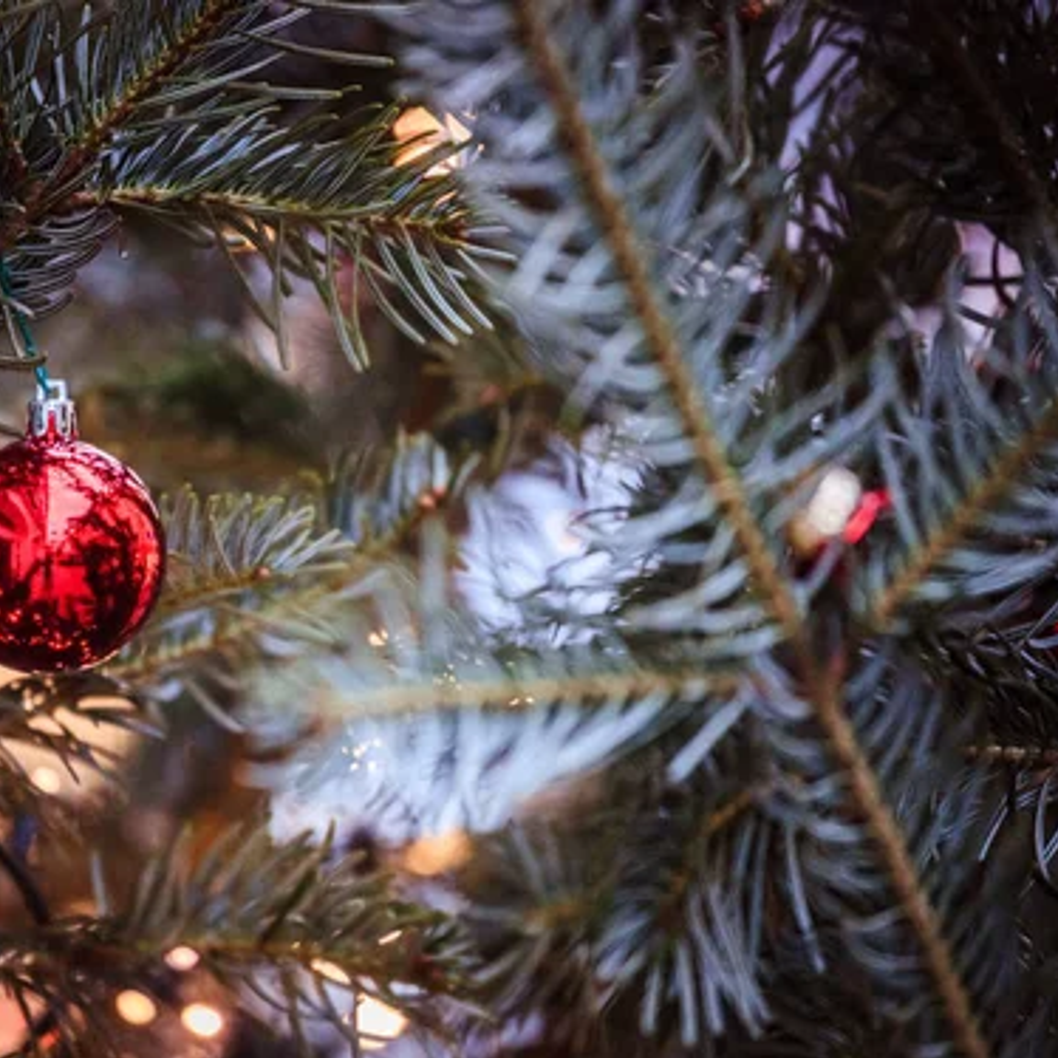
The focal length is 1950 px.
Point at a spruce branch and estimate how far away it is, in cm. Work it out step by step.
Location: (281, 561)
Edges: (106, 669), (468, 465)
Apparent size = √((468 − 106)² + (669 − 465)²) = 416 px
True size ≈ 12.5 cm
Depth = focal length × true size ÷ apparent size = 1950 × 12.5 ÷ 416 = 58.6 cm
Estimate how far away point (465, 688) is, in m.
0.373
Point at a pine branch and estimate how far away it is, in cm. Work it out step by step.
Location: (519, 697)
Edges: (309, 714), (739, 680)
Apparent size = √((739 − 309)² + (714 − 680)²) = 431 px
True size ≈ 8.1 cm
Depth = focal length × true size ÷ apparent size = 1950 × 8.1 ÷ 431 = 36.6 cm
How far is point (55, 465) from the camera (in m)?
0.475
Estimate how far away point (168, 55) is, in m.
0.424
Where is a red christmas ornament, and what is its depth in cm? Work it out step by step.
Location: (46, 550)
Edges: (43, 669), (55, 397)
Apparent size = √((55 − 43)² + (669 − 397)²) = 272 px
True size ≈ 6.5 cm
Depth = focal length × true size ÷ apparent size = 1950 × 6.5 ÷ 272 = 46.6 cm
